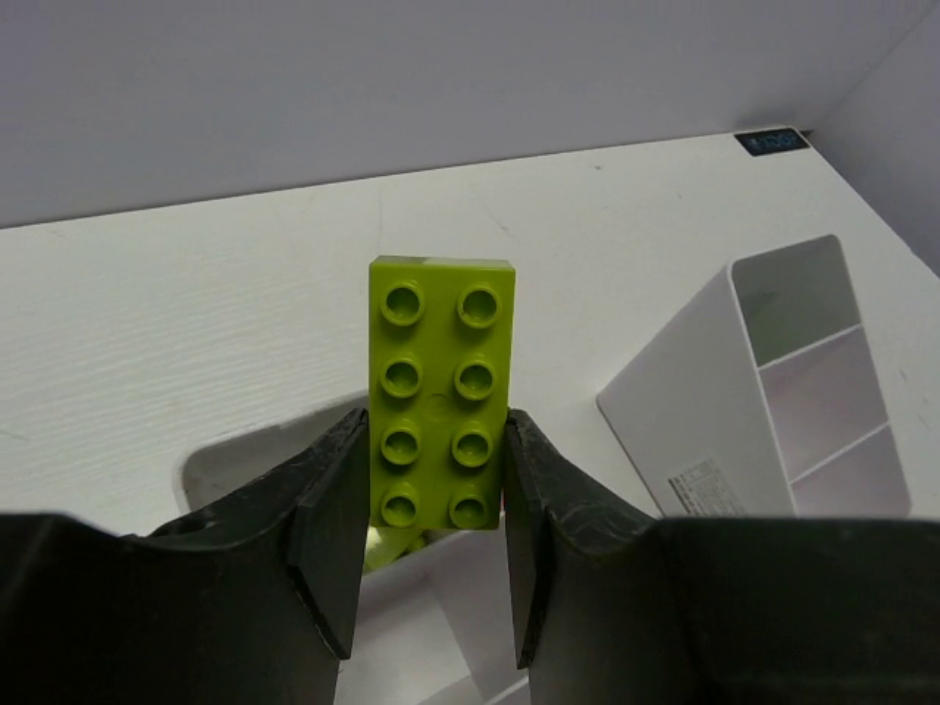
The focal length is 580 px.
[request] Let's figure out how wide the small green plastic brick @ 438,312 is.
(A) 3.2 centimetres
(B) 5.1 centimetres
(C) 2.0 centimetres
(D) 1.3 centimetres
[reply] (A) 3.2 centimetres
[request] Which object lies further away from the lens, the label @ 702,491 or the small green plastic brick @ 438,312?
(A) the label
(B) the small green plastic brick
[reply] (A) the label
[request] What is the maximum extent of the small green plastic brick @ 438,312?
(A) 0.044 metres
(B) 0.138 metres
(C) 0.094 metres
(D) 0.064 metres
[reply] (D) 0.064 metres
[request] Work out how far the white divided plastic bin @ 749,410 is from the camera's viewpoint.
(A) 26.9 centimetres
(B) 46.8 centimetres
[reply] (A) 26.9 centimetres
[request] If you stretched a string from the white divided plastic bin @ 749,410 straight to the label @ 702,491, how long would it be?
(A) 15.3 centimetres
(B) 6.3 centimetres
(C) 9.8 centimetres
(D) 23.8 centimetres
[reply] (B) 6.3 centimetres
